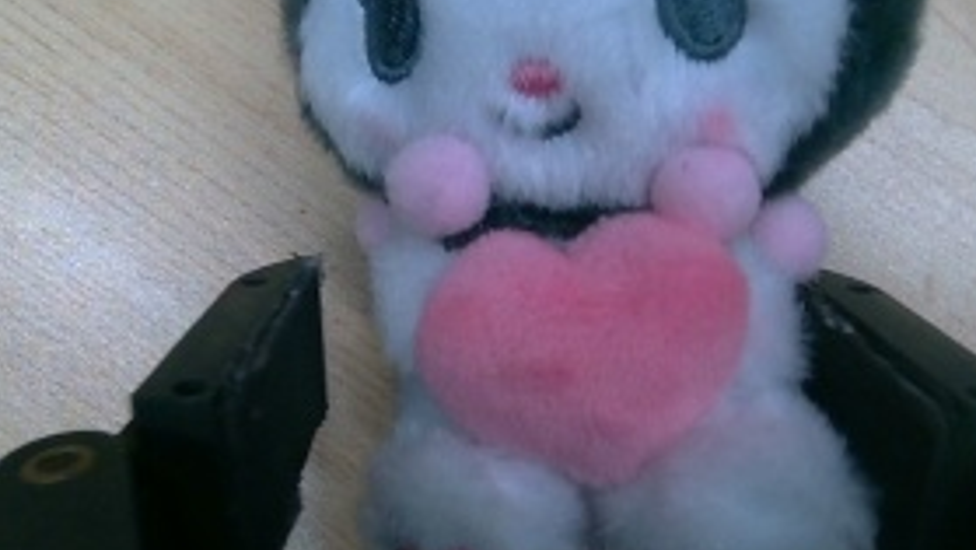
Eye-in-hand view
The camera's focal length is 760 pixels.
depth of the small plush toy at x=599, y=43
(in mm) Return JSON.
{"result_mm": 69}
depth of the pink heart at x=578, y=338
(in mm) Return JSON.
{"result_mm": 68}
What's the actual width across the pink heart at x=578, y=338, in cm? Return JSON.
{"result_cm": 3}
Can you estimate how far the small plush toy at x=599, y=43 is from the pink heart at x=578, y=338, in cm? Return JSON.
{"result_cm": 3}
